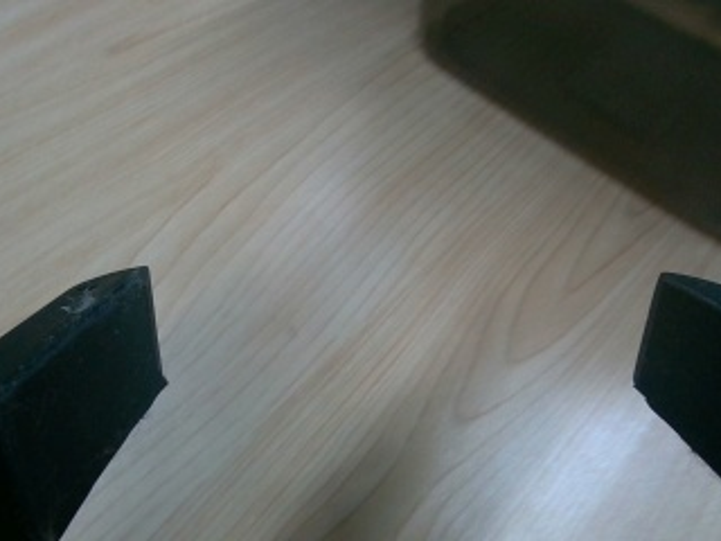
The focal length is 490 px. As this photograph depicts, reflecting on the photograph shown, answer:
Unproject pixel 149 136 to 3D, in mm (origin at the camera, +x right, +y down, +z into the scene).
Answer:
(-90, -57, 206)

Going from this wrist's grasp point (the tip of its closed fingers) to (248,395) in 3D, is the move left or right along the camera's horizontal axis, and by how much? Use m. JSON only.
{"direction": "left", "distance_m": 0.044}

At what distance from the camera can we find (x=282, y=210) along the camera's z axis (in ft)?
0.64

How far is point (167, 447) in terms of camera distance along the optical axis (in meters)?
0.15

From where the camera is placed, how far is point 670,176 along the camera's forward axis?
0.22 m

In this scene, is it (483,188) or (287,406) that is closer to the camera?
(287,406)

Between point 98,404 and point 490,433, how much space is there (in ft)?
0.41

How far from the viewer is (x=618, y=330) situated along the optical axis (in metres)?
0.18

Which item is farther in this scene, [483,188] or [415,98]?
[415,98]

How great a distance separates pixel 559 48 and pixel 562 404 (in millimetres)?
187

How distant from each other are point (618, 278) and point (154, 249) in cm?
17.8

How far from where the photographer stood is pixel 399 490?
0.15 meters

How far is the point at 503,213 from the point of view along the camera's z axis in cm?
20.2

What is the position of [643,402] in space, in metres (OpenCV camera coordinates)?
(0.097, 0.045, 0.168)

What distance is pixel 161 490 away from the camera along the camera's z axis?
0.471ft

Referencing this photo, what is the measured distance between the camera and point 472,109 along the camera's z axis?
0.750 ft

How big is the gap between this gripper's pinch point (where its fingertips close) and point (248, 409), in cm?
7.2

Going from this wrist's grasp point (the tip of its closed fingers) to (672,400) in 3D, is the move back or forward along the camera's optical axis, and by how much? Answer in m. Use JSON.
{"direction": "back", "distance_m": 0.035}

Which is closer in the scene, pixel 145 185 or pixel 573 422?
pixel 573 422

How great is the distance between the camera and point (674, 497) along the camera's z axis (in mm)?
155

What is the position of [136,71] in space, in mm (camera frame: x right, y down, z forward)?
(-104, -93, 225)

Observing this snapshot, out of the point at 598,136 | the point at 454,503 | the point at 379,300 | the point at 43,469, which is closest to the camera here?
the point at 43,469

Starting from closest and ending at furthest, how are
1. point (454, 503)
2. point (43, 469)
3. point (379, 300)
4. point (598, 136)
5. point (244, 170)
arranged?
point (43, 469) → point (454, 503) → point (379, 300) → point (244, 170) → point (598, 136)

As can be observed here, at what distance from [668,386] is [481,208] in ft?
0.43

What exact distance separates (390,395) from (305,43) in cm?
17.7

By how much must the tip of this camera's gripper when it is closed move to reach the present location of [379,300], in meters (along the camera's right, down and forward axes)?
(-0.001, 0.004, 0.065)

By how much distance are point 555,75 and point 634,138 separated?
0.05 metres
